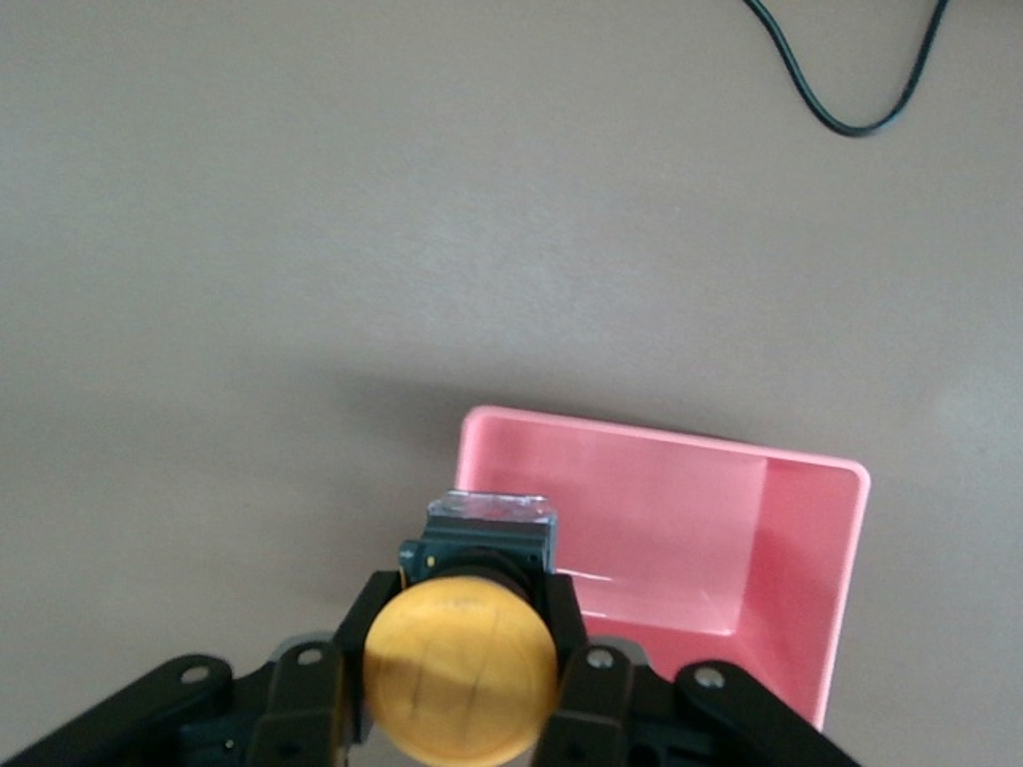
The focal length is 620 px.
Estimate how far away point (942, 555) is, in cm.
29.2
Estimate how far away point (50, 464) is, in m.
0.29
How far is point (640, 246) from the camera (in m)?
0.28
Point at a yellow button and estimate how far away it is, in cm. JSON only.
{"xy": [459, 667], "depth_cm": 11.7}
